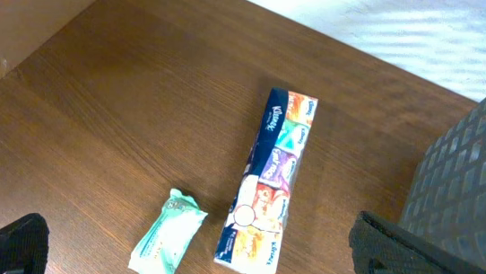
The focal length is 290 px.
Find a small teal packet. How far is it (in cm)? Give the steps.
Position in the image: (159, 251)
Opposite edges: (149, 229), (185, 248)
Apparent size = √((185 - 149)² + (248 - 229)²) = 41 px
Actual size ≈ 5.4 cm
Distance = focal length × actual size / apparent size = 290 × 5.4 / 41 = 38.2 cm
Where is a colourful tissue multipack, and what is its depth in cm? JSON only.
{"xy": [252, 232], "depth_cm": 35.7}
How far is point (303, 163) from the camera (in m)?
0.459
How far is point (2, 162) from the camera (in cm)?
46.9
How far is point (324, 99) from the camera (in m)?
0.514
